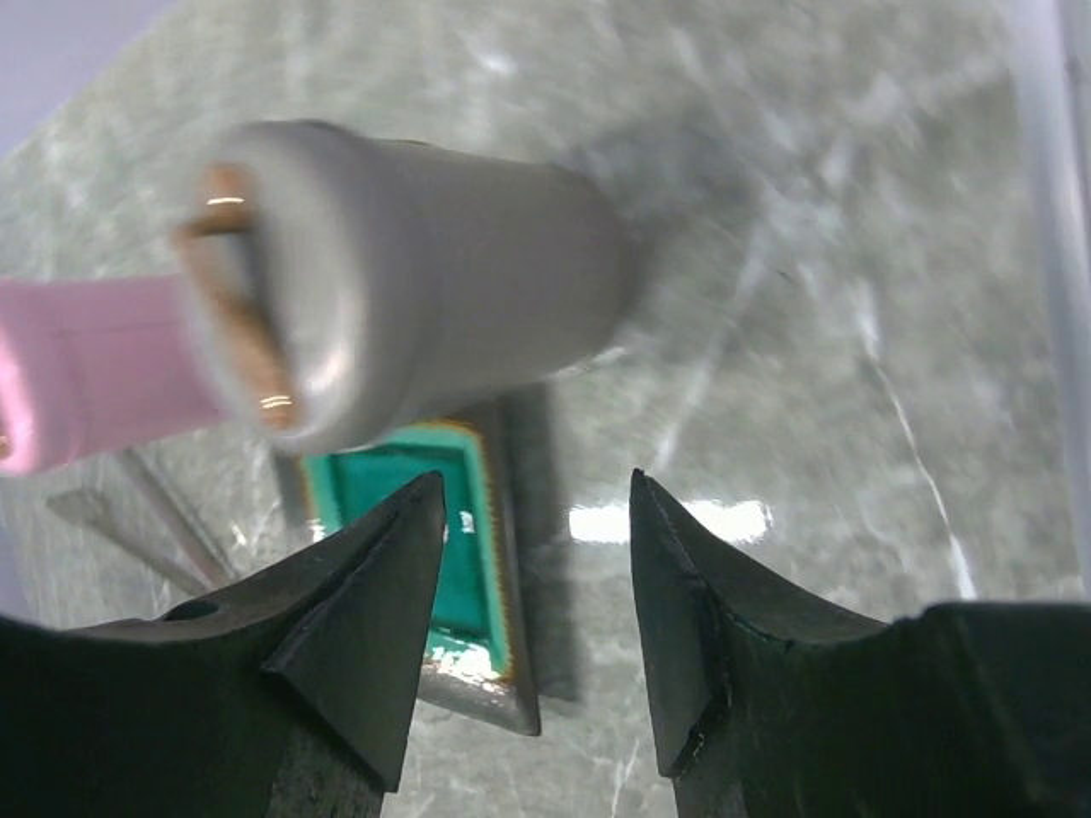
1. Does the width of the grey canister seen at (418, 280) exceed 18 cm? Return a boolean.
False
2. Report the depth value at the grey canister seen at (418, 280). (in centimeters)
19.7 cm
